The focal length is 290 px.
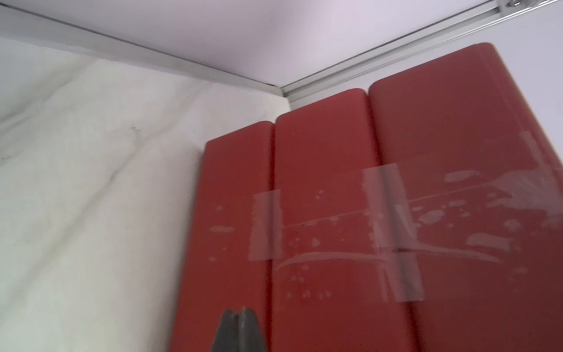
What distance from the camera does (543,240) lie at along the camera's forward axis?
13.7 centimetres

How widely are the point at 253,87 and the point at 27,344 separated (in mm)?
380

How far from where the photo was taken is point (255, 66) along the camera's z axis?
1.357 ft

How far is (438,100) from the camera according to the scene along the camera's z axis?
18.3cm

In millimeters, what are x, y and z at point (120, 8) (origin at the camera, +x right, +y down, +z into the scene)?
(-116, -113, 193)

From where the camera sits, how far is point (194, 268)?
20.7cm

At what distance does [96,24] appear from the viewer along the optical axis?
0.647 ft

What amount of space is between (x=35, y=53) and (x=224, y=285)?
17.4cm

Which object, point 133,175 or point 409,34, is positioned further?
point 409,34

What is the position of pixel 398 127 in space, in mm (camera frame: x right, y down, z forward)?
(68, -28, 186)

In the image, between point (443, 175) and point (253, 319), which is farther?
point (443, 175)

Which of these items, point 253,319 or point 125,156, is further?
point 125,156

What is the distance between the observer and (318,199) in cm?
18.6

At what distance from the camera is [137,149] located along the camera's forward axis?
8.12 inches

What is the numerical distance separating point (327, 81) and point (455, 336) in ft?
1.672

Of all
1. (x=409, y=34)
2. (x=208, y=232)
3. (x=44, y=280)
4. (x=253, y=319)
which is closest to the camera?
(x=253, y=319)

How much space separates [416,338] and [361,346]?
0.024 metres

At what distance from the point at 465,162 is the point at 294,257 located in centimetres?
9.9

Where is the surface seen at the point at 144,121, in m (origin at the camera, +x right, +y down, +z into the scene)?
(-0.108, -0.040, 0.218)

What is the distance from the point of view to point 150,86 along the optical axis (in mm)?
232

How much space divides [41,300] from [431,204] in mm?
199

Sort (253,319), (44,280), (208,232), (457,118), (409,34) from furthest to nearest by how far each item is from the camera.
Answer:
(409,34), (208,232), (457,118), (44,280), (253,319)

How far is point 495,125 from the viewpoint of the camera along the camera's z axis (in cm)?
16.4
